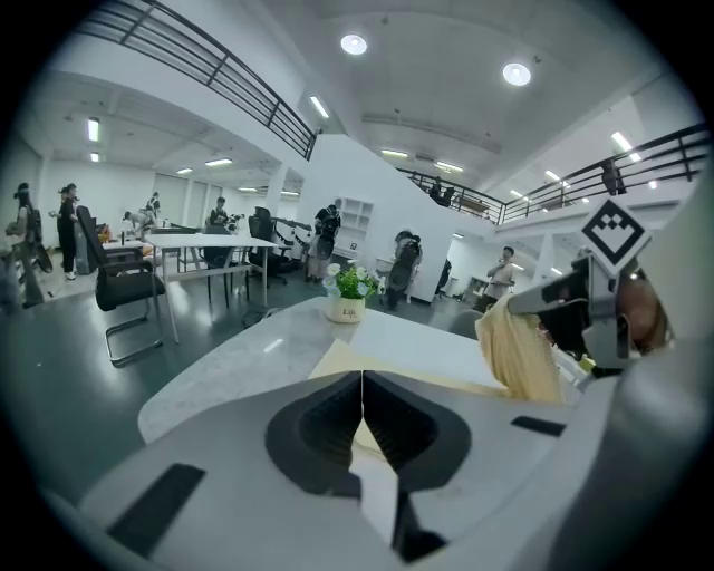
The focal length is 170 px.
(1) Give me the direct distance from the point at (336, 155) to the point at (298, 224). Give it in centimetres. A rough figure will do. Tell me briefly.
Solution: Straight line: 212 centimeters.
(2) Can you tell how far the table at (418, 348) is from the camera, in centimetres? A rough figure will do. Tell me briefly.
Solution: Roughly 47 centimeters.
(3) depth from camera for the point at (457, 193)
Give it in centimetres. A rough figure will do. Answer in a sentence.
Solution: It's roughly 476 centimeters from the lens.
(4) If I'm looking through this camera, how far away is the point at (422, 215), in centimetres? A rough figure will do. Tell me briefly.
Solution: 359 centimeters, roughly.
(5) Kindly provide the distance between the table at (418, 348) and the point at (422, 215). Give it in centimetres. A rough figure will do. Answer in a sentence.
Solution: It's about 382 centimeters.
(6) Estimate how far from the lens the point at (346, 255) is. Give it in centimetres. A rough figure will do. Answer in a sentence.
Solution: It's about 367 centimeters away.
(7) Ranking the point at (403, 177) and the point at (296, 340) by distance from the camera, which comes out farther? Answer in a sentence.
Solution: The point at (403, 177), it's more distant.
